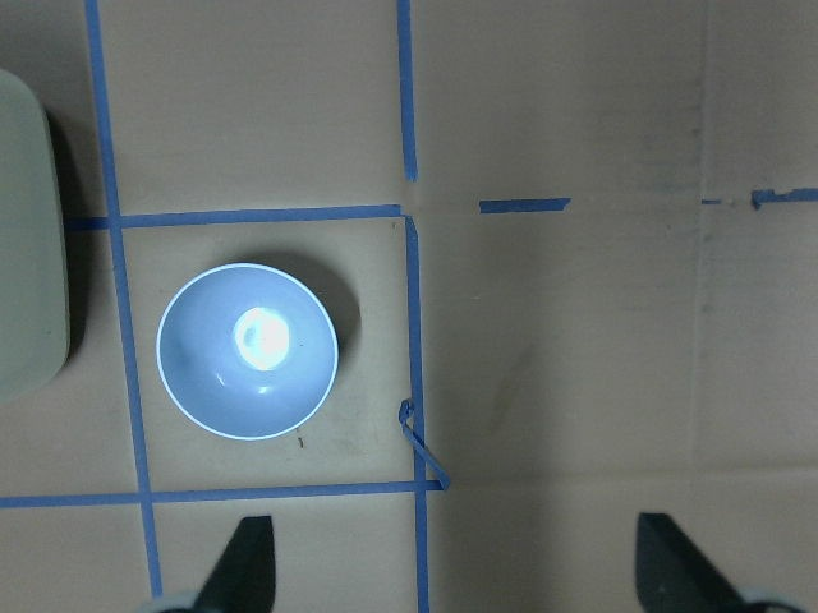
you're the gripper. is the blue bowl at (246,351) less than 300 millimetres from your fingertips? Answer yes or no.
no

